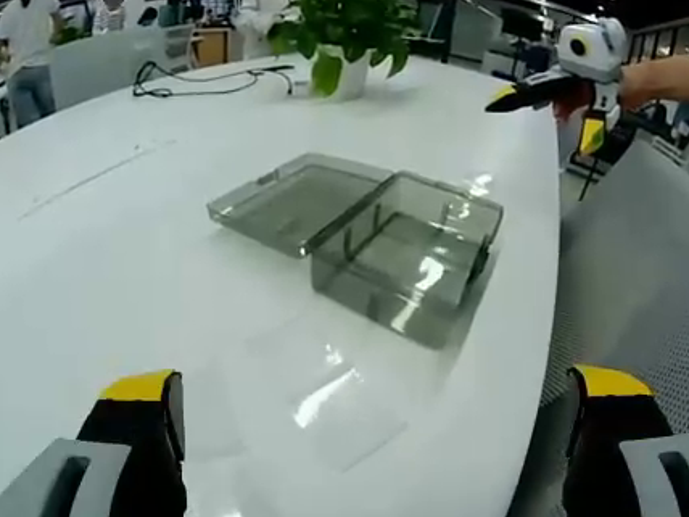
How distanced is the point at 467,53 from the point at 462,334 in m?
5.798

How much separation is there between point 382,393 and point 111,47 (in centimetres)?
121.8

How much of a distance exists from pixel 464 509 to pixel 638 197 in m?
0.339

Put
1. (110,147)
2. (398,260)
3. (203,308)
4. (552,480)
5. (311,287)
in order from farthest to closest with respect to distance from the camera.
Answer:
1. (110,147)
2. (398,260)
3. (311,287)
4. (203,308)
5. (552,480)

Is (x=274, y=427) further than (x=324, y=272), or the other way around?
(x=324, y=272)

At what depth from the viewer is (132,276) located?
255 millimetres

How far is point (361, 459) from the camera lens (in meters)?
0.168

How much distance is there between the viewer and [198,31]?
348.8 cm

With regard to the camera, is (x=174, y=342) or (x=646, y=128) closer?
(x=174, y=342)

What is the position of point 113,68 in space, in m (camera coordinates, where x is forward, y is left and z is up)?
(0.786, 0.775, 0.585)

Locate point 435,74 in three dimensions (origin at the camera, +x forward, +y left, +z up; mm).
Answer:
(1212, -367, 750)

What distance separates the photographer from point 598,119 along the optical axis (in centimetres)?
28.4

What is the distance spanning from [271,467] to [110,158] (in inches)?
19.55

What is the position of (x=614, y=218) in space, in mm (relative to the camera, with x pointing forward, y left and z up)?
(285, -295, 37)

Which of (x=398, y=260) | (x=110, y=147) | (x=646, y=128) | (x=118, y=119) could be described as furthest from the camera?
(x=646, y=128)

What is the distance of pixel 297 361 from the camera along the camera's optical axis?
0.217 metres

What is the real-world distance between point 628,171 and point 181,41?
3.288 m

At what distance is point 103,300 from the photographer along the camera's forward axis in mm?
230

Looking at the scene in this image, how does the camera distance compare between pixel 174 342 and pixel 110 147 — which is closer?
pixel 174 342

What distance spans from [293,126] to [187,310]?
0.414m

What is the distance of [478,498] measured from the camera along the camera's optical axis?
5.75 inches

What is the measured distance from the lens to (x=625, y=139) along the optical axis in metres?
1.979

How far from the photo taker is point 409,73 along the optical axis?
1.163 metres
